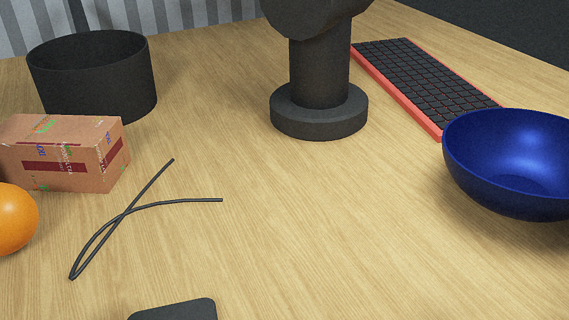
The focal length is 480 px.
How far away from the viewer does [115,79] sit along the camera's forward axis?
25.89 inches

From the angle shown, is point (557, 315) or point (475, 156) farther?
point (475, 156)

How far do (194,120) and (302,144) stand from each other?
6.82 inches

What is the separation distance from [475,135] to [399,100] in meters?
0.17

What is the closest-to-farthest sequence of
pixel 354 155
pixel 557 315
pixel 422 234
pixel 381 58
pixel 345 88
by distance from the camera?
pixel 557 315 < pixel 422 234 < pixel 354 155 < pixel 345 88 < pixel 381 58

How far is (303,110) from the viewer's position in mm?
646

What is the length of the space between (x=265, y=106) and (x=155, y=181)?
23.0cm

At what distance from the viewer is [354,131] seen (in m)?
0.65

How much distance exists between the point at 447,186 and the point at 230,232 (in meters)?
0.26

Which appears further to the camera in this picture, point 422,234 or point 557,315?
point 422,234

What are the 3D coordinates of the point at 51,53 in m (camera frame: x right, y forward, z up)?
(-0.361, 0.738, 0.166)

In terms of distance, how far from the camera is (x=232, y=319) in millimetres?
405

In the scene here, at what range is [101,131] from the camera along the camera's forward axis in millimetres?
550

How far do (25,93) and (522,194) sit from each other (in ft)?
2.50

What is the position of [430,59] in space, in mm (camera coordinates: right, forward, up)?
(253, 829, 175)

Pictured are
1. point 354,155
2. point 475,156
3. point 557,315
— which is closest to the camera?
point 557,315

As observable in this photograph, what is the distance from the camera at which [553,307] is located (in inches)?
15.98

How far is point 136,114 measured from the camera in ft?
2.31

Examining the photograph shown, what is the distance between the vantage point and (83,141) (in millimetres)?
534

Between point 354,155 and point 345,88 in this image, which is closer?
point 354,155

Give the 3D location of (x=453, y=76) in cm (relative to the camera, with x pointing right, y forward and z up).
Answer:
(27.2, 76.6, 13.4)

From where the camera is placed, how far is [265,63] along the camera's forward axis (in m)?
0.88

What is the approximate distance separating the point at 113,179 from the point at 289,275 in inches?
10.14
